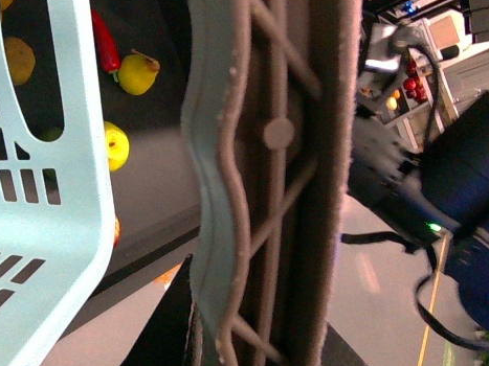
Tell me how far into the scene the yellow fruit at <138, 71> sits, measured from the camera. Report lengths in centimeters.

70.3 cm

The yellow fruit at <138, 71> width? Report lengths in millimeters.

60 mm

